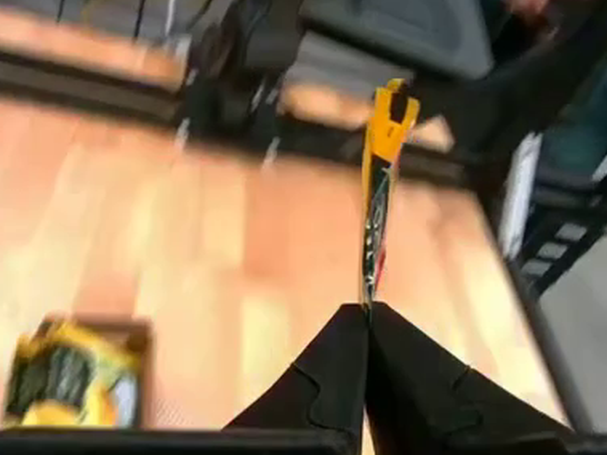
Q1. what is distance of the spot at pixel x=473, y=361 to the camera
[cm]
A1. roughly 52.4 centimeters

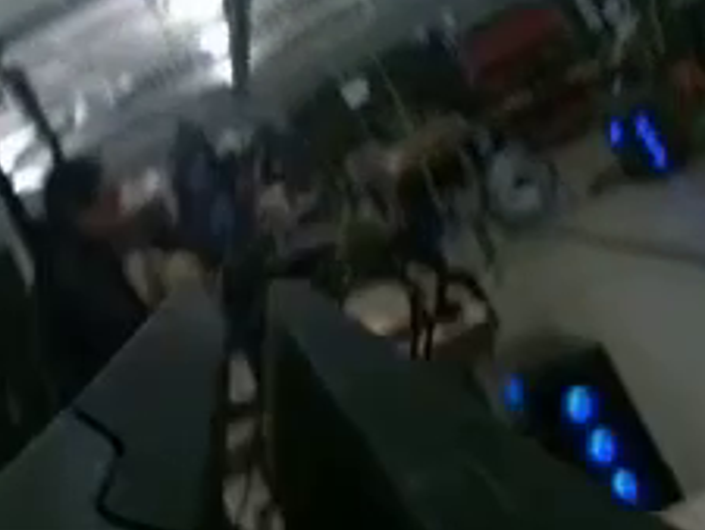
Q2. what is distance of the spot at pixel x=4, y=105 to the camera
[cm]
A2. roughly 385.3 centimeters

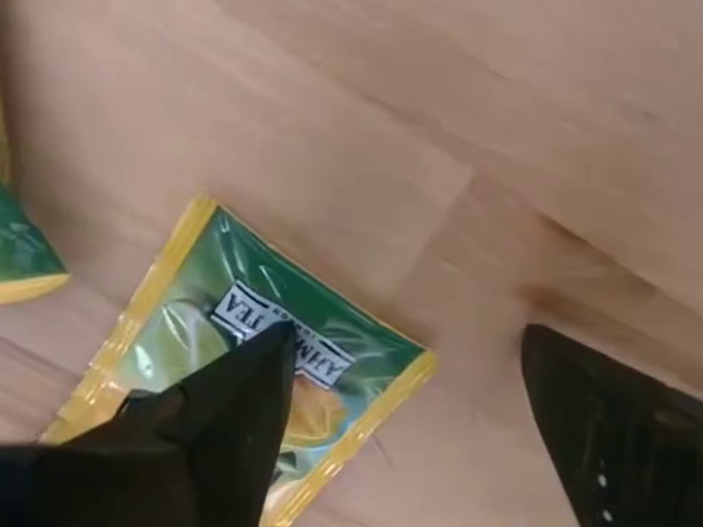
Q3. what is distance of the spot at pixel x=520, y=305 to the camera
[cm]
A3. roughly 10.3 centimeters

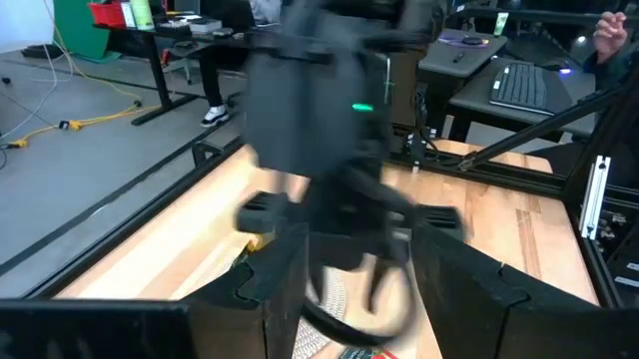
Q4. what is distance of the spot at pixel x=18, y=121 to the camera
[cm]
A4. roughly 272.4 centimeters

